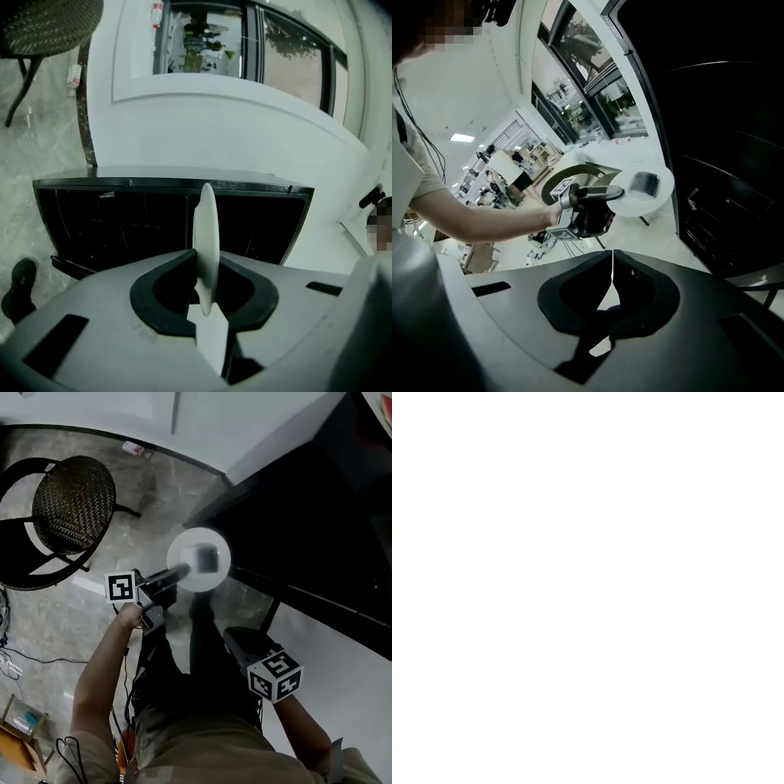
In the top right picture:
Can you measure the point at (559, 111) to the plate near (647, 201)? Answer in feet.

Estimated: 9.2 feet.

depth from camera for the plate near (647, 201)
Answer in feet.

Close to 0.6 feet.

Quick one: depth of the point at (577, 121)? Answer in feet.

Roughly 6.9 feet from the viewpoint.

Camera-to-point at (561, 92) range? Answer in feet.

It's roughly 5.1 feet from the lens.

